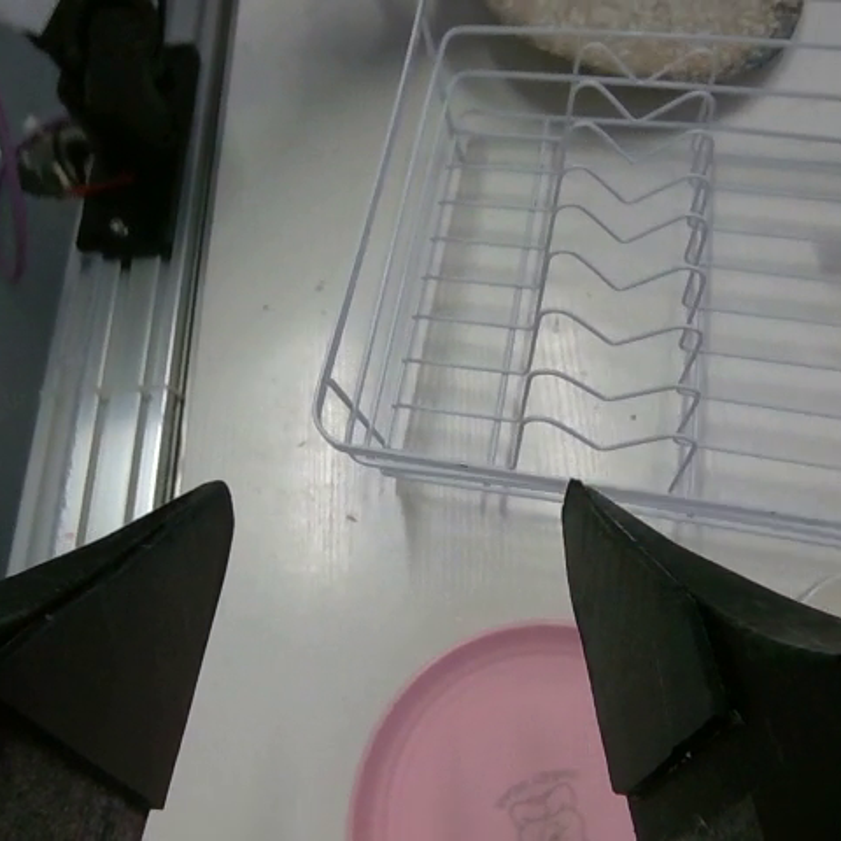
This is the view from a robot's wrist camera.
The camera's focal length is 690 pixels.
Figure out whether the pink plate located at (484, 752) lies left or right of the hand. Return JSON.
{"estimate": "right"}
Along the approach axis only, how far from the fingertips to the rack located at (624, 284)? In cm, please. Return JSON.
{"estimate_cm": 27}
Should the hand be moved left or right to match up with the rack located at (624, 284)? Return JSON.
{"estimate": "right"}
